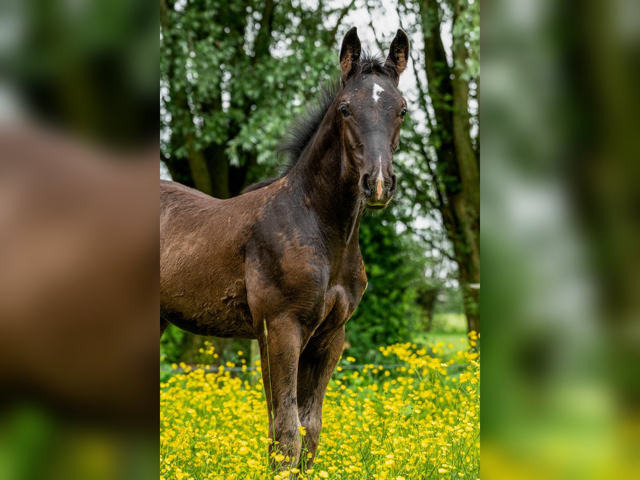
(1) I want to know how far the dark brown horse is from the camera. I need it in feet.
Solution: 8.0ft.
